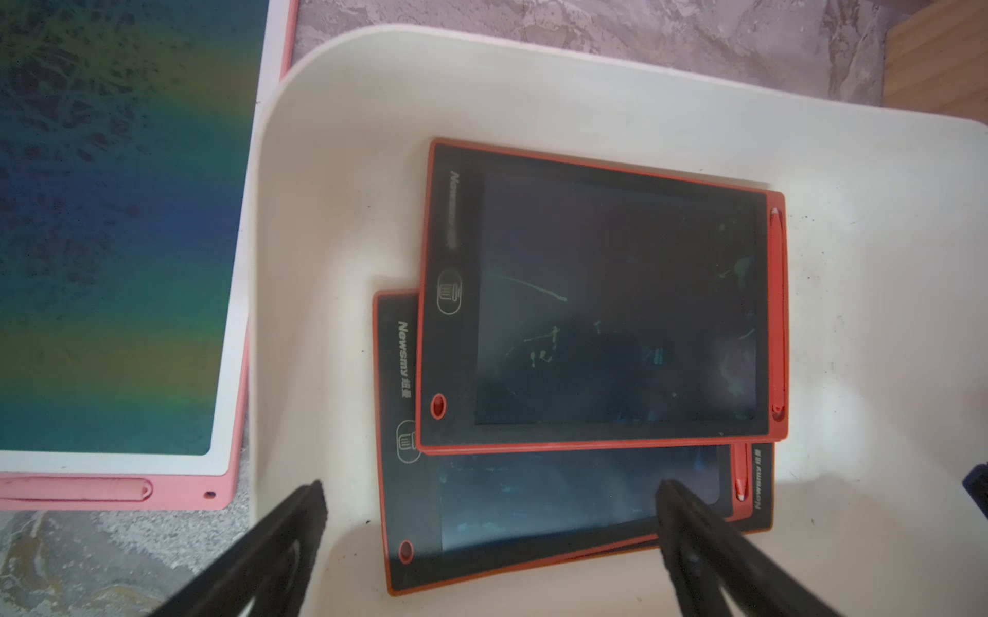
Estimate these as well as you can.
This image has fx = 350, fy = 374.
lateral correction for the tablet located at 602,301 = right
remaining end effector advance to the tablet located at 602,301 (meters) = 0.113
